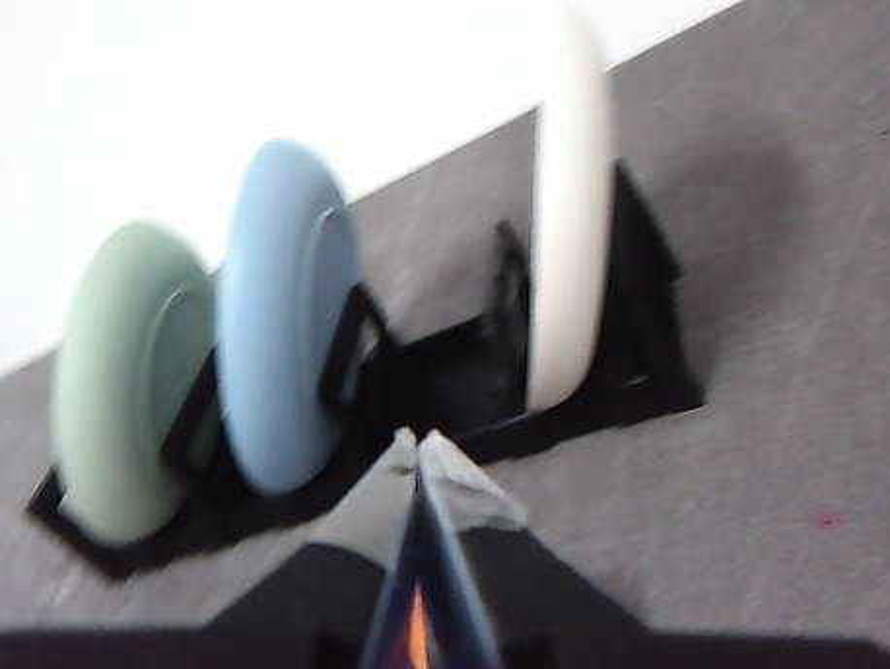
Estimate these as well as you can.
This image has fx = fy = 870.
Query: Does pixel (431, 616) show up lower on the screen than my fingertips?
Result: yes
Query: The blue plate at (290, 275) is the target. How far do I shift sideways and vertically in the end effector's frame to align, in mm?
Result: left 61 mm, down 70 mm
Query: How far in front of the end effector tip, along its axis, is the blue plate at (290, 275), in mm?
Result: 275 mm
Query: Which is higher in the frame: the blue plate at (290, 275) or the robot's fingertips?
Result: the blue plate at (290, 275)
